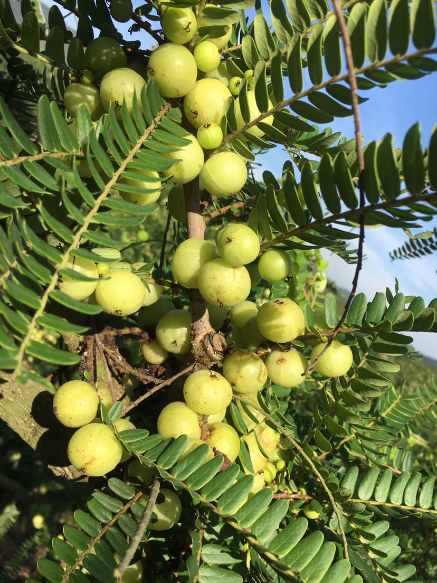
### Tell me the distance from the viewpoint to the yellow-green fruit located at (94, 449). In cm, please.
23.4 cm

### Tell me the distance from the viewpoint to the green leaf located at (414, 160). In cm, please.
18.3 cm

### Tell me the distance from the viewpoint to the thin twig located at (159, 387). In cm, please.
26.1 cm

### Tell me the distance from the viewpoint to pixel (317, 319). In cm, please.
27.9 cm

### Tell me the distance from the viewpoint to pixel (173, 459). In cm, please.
22.6 cm

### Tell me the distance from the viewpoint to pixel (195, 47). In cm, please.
23.2 cm

